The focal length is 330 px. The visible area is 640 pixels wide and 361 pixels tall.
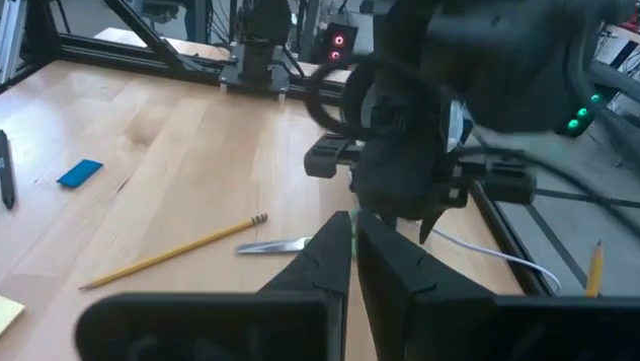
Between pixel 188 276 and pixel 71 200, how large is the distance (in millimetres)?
166

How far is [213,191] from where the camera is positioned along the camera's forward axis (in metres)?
0.405

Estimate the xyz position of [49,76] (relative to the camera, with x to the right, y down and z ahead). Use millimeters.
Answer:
(-441, -169, 525)

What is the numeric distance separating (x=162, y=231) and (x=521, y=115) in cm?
33.5

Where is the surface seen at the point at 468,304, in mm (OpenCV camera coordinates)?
(18, 15, 40)

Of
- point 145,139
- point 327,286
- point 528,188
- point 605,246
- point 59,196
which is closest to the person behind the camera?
point 327,286

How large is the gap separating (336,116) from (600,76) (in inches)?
117.19

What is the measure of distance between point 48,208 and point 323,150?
29.7cm

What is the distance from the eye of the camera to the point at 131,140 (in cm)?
44.7

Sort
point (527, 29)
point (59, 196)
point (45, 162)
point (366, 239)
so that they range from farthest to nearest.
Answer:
1. point (45, 162)
2. point (59, 196)
3. point (527, 29)
4. point (366, 239)

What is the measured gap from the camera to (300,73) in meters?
0.648

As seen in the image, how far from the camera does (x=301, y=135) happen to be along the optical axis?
0.539 metres

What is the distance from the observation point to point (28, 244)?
0.999 ft

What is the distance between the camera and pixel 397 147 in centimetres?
22.8

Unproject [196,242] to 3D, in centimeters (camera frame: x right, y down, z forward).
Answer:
(-12.7, 6.4, 33.8)

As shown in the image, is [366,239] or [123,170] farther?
[123,170]

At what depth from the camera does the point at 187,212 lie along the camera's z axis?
372 millimetres

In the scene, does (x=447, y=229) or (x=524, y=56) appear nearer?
(x=524, y=56)

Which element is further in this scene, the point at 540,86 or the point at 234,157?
the point at 234,157

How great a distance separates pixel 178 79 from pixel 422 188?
1.776ft

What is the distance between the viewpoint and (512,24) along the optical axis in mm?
144

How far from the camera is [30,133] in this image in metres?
0.419

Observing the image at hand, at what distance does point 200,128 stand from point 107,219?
20.1 cm
